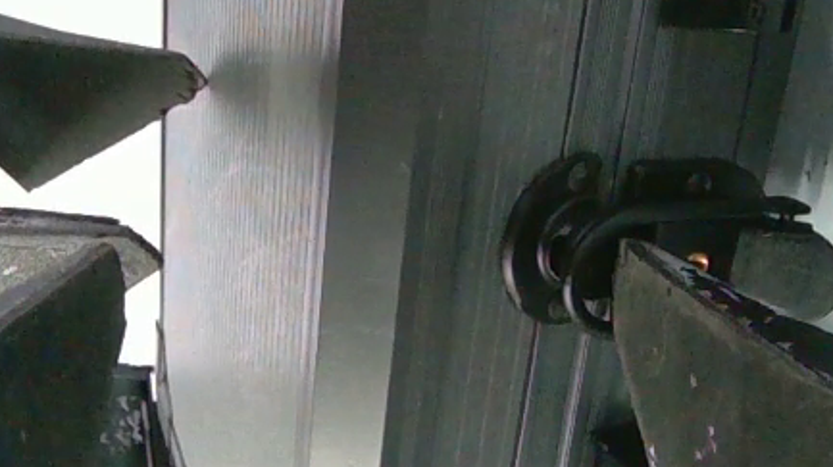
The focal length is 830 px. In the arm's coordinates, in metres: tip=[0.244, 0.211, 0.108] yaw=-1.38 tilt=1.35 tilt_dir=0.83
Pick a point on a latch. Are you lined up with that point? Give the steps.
Latch: pixel (681, 212)
Where the gripper would land if lowered vertically: (365, 258)
Error right in the picture ~ 0.021 m
Error up in the picture ~ 0.009 m
Picture right, in the arm's axes = (cos(yaw), sin(yaw)) = (cos(-1.38), sin(-1.38)) = (0.190, -0.982)
Picture up, in the arm's axes = (-sin(yaw), cos(yaw)) = (0.982, 0.190)
Move = error right * picture right + error up * picture up = 0.021 * (0.190, -0.982) + 0.009 * (0.982, 0.190) = (0.013, -0.019) m
Target = tip + move = (0.244, 0.211) + (0.013, -0.019) = (0.257, 0.192) m
Length of the move = sqrt(0.013**2 + (-0.019)**2) = 0.023 m
Lined up (within 0.02 m)? 0.023 >= 0.02, so no
